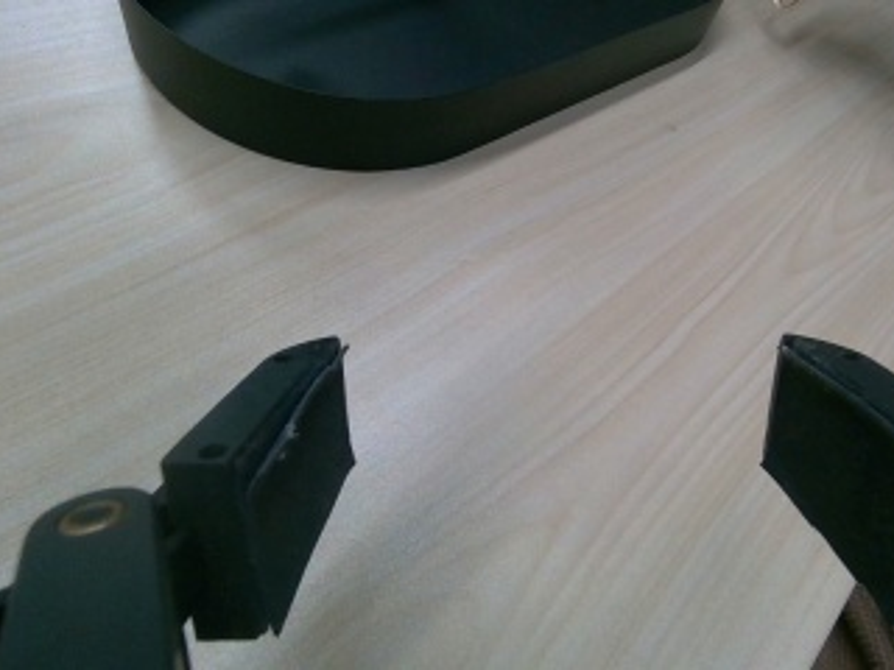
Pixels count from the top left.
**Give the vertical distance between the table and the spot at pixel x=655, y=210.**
Its height is 0.0 centimetres.

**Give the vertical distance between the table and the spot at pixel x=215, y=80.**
It's 2.2 centimetres up.

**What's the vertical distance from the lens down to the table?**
It's 15.0 centimetres up.

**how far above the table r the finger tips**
The tips are 5.6 centimetres up.

